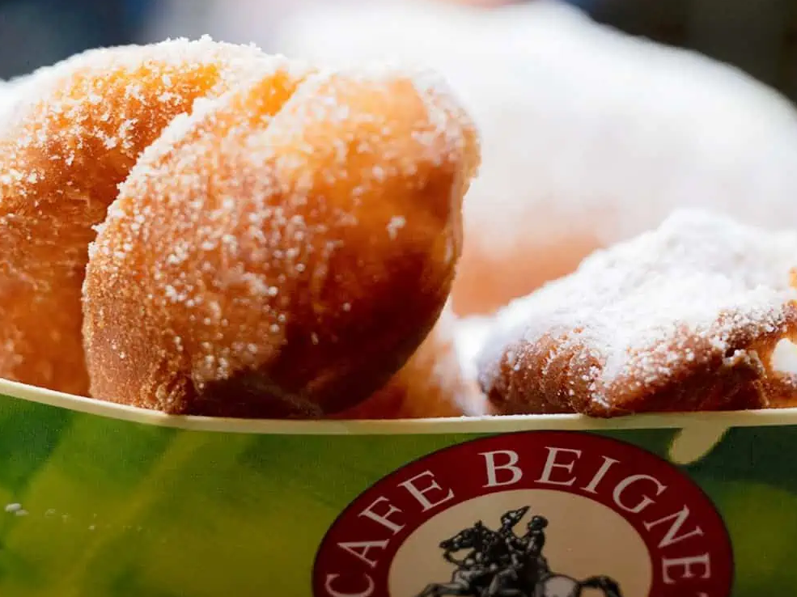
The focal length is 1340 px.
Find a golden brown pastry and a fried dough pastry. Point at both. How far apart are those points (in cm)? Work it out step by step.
Golden brown pastry: pixel (281, 247), depth: about 17.8 cm
Fried dough pastry: pixel (586, 133), depth: about 22.2 cm
Gap in the image plane: about 5.1 cm
Depth gap = 22.2 - 17.8 = 4.4 cm
Distance = sqrt(gap in the image plane^2 + depth gap^2) = sqrt(5.1^2 + 4.4^2) = 6.7 cm
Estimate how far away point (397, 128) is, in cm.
17.9
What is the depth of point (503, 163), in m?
0.219
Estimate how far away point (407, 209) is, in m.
0.178
